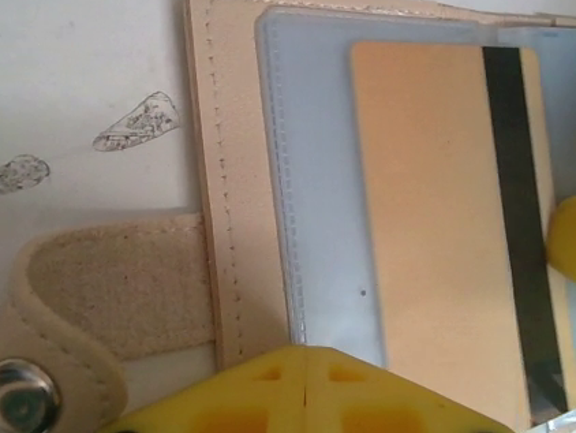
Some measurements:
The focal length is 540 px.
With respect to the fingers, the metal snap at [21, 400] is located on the left.
